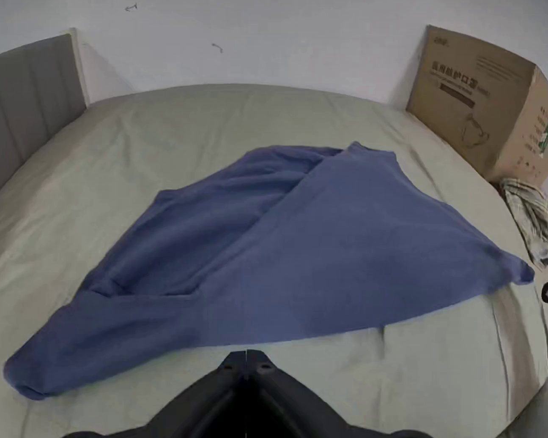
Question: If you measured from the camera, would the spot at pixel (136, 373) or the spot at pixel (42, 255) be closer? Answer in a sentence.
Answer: Between the spot at pixel (136, 373) and the spot at pixel (42, 255), the one closer to the camera is the spot at pixel (136, 373).

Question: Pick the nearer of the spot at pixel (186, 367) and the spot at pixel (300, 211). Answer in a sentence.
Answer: Of the spot at pixel (186, 367) and the spot at pixel (300, 211), the lower depth value goes to the spot at pixel (186, 367).

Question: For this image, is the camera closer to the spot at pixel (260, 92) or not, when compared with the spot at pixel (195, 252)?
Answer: no

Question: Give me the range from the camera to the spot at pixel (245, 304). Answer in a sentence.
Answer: From the look of it, the spot at pixel (245, 304) is 21.7 centimeters from the camera.

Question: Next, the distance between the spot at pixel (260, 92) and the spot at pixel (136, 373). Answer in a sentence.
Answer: The distance from the spot at pixel (260, 92) to the spot at pixel (136, 373) is 89.4 centimeters.

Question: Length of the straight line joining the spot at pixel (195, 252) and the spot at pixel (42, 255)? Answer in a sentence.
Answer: The straight-line distance between the spot at pixel (195, 252) and the spot at pixel (42, 255) is 23.4 centimeters.

